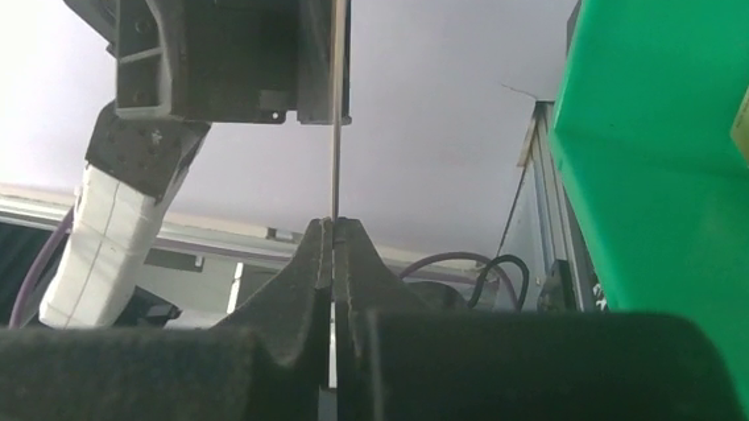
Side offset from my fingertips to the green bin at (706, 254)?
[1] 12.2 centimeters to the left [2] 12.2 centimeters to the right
2
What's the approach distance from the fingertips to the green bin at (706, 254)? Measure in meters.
0.006 meters
